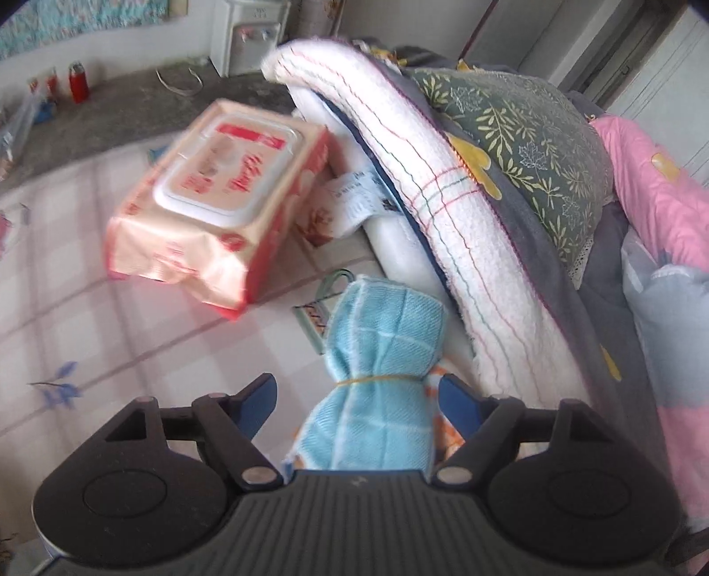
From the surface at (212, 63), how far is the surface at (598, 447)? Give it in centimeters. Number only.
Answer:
169
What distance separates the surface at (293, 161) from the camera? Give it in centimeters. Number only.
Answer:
22
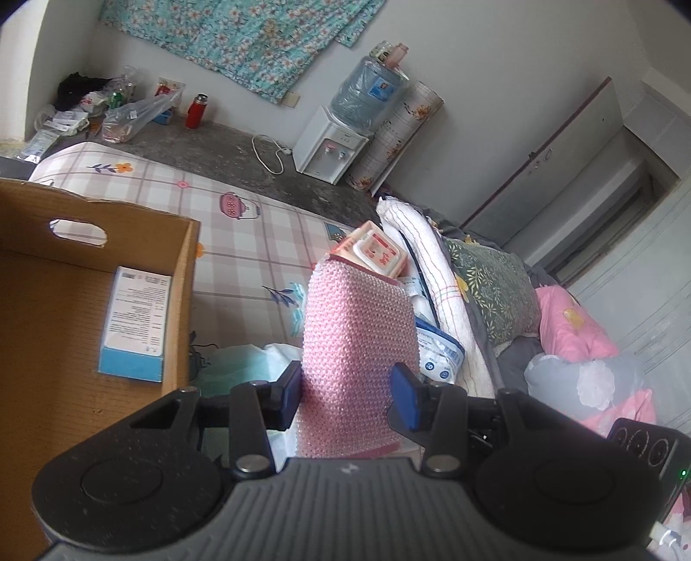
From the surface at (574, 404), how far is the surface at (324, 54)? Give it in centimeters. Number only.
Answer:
183
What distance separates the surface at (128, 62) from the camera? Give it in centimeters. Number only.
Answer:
105
